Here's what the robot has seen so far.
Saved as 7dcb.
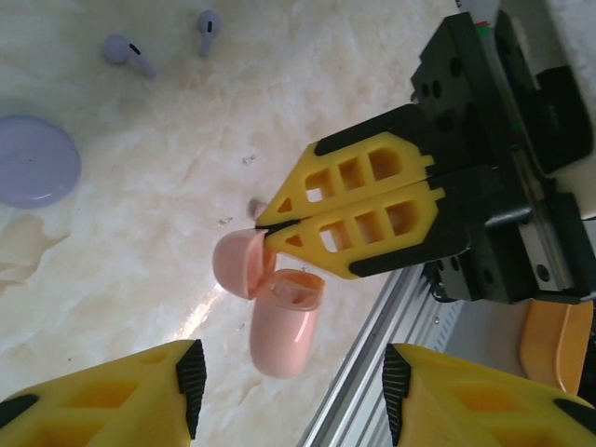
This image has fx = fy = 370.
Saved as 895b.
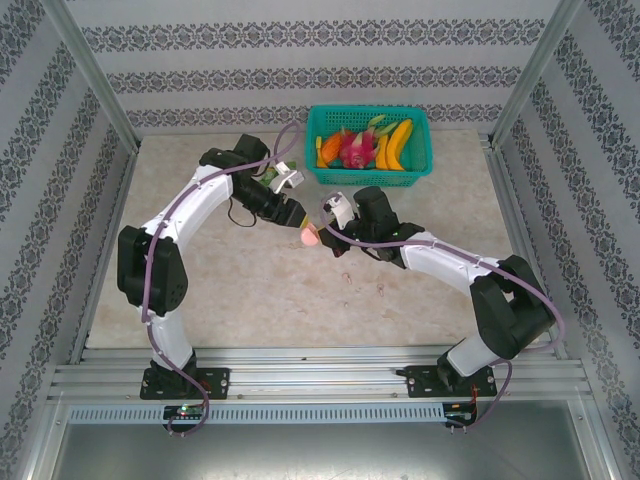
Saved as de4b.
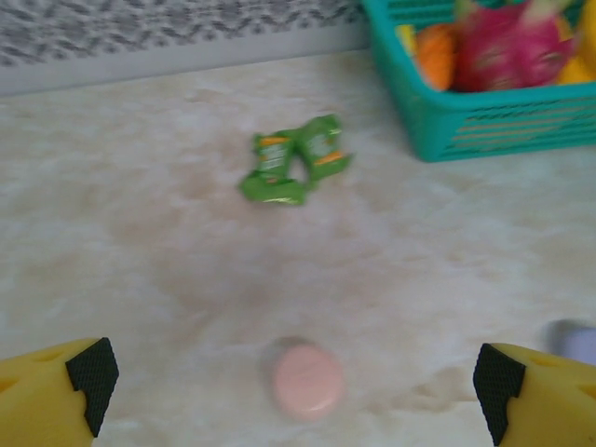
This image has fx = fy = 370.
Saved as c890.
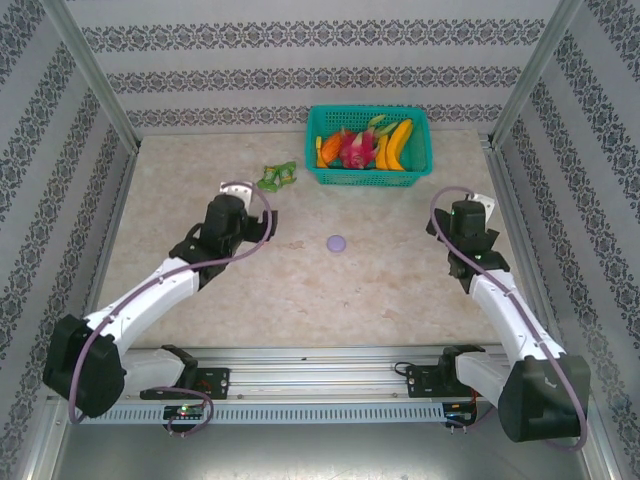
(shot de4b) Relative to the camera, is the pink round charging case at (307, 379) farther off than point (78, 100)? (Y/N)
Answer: N
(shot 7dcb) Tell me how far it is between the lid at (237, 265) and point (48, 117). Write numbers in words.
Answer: Seventeen centimetres
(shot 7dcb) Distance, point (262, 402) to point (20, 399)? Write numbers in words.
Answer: Twenty-seven centimetres
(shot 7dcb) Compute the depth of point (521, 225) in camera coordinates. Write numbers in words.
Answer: Thirteen centimetres
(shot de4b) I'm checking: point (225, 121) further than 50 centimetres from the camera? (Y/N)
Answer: N
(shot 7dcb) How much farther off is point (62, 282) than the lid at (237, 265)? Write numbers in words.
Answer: Nine centimetres
